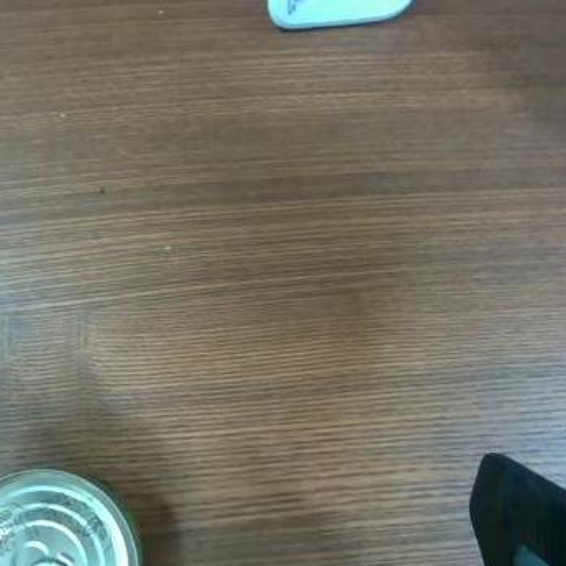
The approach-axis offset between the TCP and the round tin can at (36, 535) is 0.068 meters.
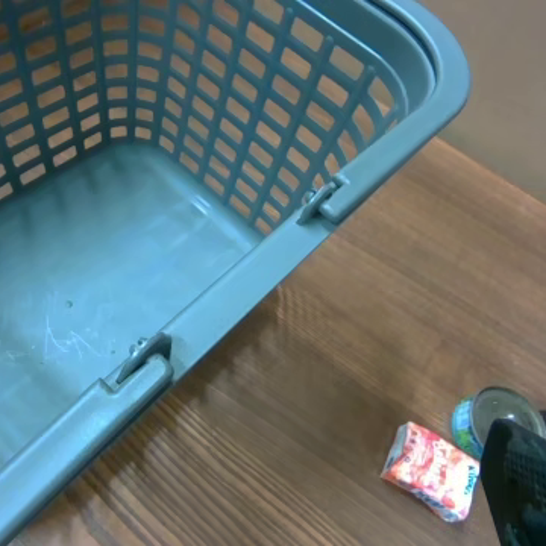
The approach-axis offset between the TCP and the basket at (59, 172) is 0.398 meters.
